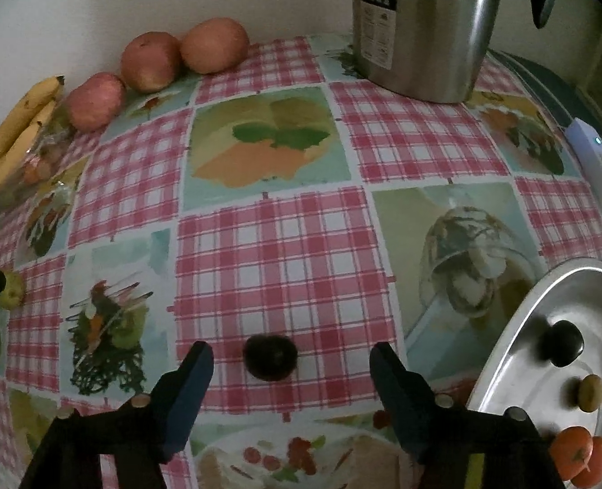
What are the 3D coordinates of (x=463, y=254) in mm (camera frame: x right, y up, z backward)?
(97, -4, -143)

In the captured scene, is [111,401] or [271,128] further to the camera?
[271,128]

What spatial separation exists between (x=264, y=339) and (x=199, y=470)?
0.092 metres

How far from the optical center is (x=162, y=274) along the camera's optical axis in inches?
6.20

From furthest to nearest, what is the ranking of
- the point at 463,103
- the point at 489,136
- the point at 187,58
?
the point at 187,58, the point at 463,103, the point at 489,136

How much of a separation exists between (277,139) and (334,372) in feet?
0.516

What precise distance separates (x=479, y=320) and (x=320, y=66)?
25.4cm

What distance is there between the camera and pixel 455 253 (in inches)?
5.68

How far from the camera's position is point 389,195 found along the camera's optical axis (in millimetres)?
163

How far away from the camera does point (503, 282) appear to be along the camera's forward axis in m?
0.134

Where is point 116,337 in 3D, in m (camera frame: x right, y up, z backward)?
(-0.122, -0.058, -0.144)

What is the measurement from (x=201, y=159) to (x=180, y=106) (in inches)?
3.63

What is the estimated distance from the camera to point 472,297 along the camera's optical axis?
5.23 inches

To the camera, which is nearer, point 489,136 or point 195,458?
point 195,458

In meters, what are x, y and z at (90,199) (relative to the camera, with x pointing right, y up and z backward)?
(-0.189, 0.047, -0.195)

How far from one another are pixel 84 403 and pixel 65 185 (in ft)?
0.737

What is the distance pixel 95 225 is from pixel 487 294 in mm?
286

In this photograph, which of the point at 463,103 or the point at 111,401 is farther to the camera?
the point at 463,103

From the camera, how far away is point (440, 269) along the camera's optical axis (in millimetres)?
142

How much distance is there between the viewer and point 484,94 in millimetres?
206

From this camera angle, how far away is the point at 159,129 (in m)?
0.215

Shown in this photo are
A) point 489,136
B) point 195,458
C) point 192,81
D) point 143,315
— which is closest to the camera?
point 195,458

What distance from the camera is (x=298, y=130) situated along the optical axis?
7.53 inches
